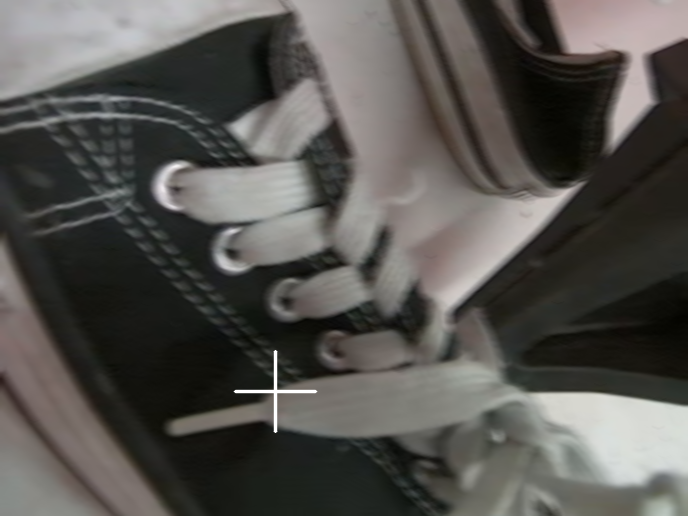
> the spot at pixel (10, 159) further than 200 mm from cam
nope
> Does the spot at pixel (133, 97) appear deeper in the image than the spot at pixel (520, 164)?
nope
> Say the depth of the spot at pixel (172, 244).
135 mm
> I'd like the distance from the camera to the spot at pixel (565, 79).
215 mm
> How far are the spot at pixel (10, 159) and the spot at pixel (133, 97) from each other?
23 mm
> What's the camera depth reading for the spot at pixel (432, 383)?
141 mm
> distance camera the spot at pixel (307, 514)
147 mm
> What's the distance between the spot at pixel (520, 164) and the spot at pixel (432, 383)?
105 mm
